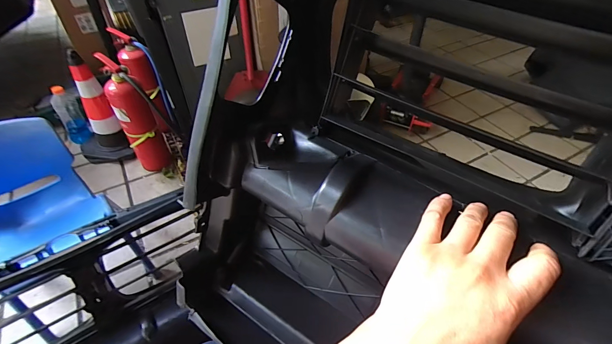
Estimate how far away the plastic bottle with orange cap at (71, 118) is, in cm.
141.9
